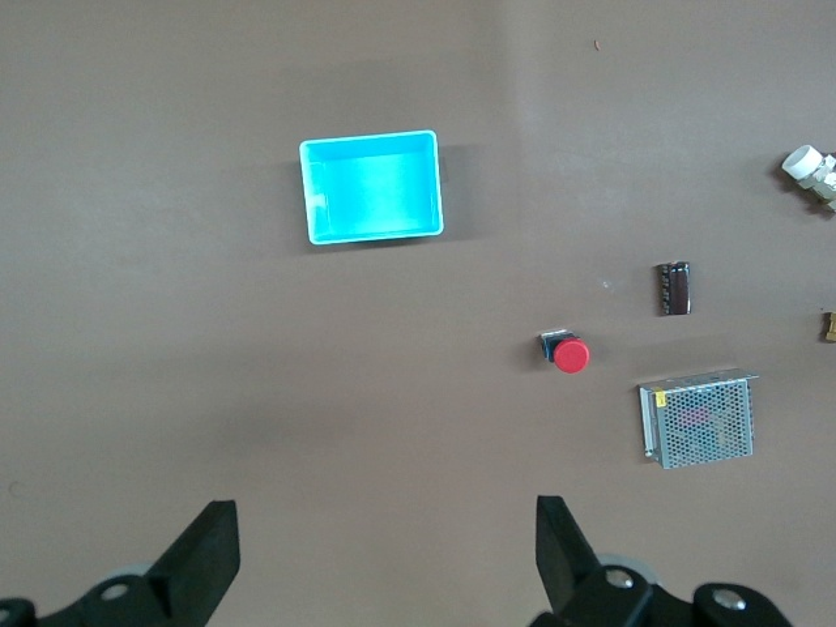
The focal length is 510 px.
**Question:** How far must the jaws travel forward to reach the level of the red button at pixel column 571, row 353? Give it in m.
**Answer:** It's 0.387m.

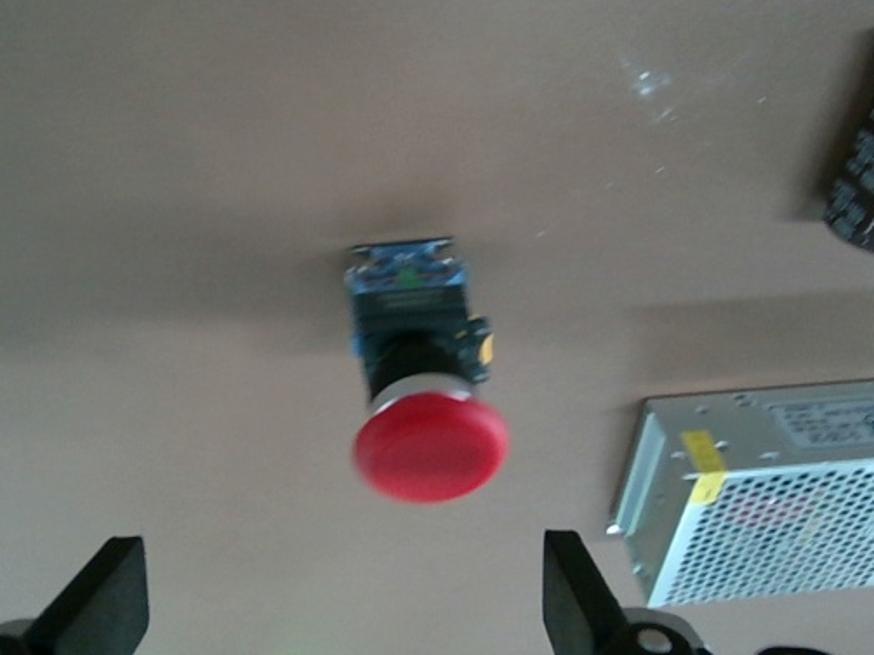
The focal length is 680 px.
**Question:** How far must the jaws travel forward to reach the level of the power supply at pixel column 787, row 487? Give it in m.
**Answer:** It's 0.085m.

